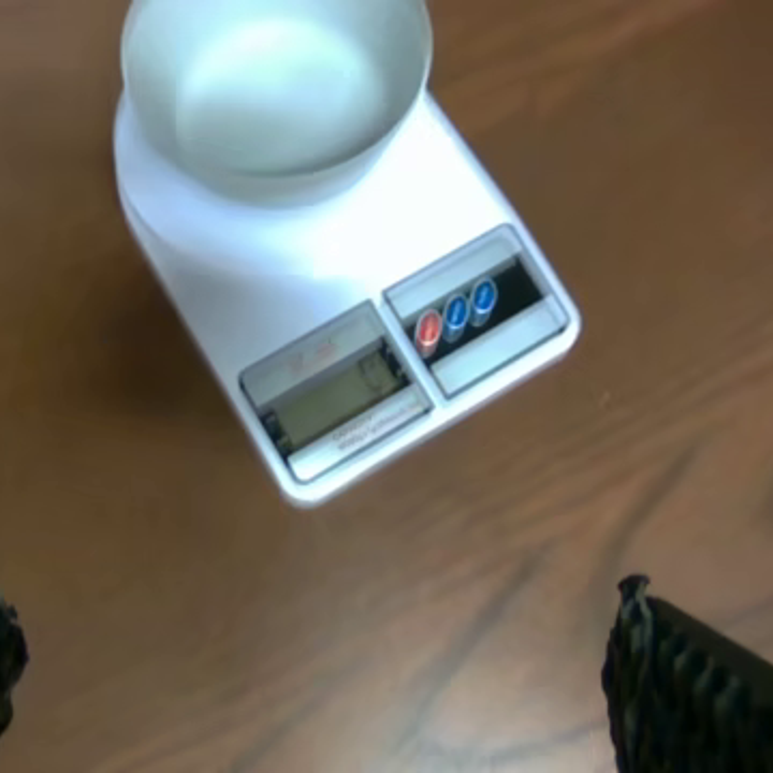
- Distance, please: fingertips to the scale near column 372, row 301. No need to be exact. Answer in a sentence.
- Distance from the claw tips to the scale is estimated at 224mm.
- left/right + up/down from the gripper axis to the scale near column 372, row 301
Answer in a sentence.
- The sideways and vertical offset from the gripper's axis to the scale near column 372, row 301 is 24mm right and 29mm down.
